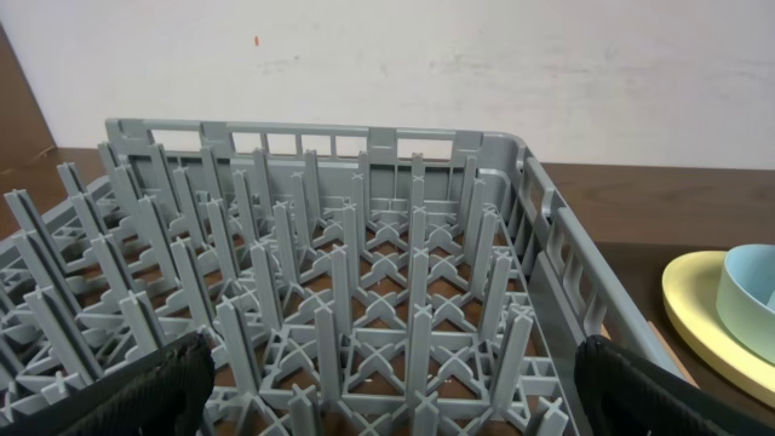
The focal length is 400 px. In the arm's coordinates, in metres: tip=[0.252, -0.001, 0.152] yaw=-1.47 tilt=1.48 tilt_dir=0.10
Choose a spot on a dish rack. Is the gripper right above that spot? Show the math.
Dish rack: pixel (394, 285)
Going straight down, the gripper lands: below the picture
Offset right in the picture ≈ 0.009 m
Offset up in the picture ≈ 0.205 m
Picture right, in the arm's axes = (cos(yaw), sin(yaw)) = (cos(-1.47), sin(-1.47)) = (0.101, -0.995)
Picture up, in the arm's axes = (-sin(yaw), cos(yaw)) = (0.995, 0.101)
Move = offset right · picture right + offset up · picture up = 0.009 · (0.101, -0.995) + 0.205 · (0.995, 0.101) = (0.205, 0.012) m
Target = tip + move = (0.252, -0.001) + (0.205, 0.012) = (0.457, 0.011) m
Distance to move = √(0.205² + 0.012²) = 0.205 m
Lined up (within 0.02 m)? 0.205 ≥ 0.02, so no
